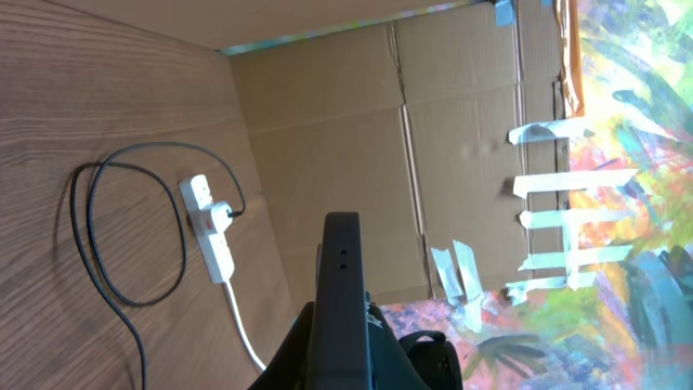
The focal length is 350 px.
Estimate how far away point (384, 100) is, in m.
0.934
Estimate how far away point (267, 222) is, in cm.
102.7
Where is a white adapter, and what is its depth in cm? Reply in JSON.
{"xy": [210, 215], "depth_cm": 61.1}
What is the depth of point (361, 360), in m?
0.066
